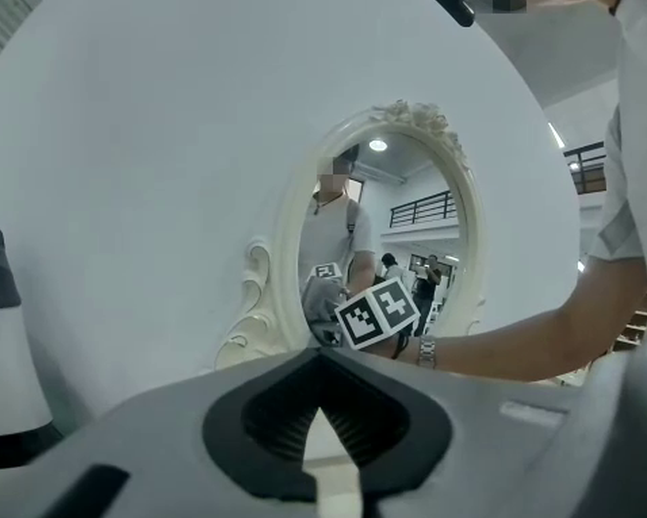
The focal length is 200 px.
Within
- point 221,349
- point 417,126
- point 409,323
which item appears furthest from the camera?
point 417,126

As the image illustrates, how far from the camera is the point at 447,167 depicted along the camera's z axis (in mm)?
471

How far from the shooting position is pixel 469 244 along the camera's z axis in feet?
1.614

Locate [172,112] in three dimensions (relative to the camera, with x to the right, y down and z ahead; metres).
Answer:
(-0.311, -0.304, 0.304)

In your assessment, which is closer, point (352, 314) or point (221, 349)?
point (352, 314)

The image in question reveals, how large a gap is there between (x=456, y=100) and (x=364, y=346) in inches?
28.79

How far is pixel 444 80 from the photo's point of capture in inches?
18.10

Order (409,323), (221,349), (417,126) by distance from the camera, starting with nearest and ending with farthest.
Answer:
1. (409,323)
2. (221,349)
3. (417,126)

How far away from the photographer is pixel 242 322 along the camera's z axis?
35.1 centimetres

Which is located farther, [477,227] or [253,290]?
[477,227]

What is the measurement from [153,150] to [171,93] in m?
0.139

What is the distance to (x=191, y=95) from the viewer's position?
30.9cm

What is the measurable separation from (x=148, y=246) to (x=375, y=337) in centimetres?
42.8

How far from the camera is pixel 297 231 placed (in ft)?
1.198

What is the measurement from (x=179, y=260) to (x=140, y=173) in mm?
198

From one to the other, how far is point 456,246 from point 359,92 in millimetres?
468

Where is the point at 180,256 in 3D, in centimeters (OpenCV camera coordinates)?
(-27.2, -0.4, 34.0)

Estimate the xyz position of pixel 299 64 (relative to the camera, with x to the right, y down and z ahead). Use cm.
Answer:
(-4.9, -44.6, 35.5)

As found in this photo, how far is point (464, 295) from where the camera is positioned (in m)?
0.487

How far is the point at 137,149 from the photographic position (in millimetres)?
292

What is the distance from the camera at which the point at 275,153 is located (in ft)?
1.203

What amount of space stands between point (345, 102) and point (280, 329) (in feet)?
1.627

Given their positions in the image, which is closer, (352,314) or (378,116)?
(352,314)
